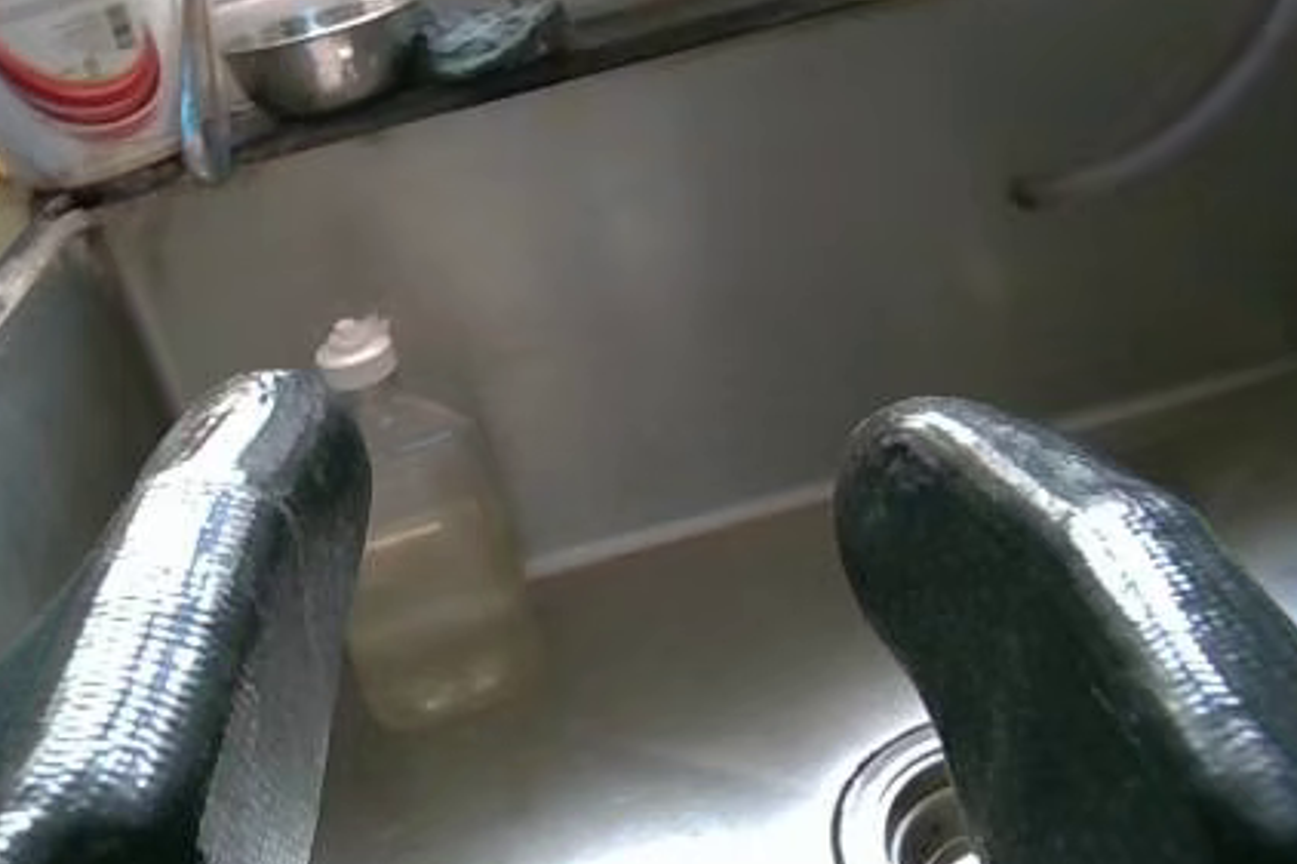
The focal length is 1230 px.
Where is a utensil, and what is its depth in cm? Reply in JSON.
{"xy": [311, 63], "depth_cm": 48.8}
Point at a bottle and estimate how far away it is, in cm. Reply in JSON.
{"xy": [441, 631], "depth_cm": 51.3}
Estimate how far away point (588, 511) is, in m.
0.587
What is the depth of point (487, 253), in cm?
53.1
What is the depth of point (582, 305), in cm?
54.5
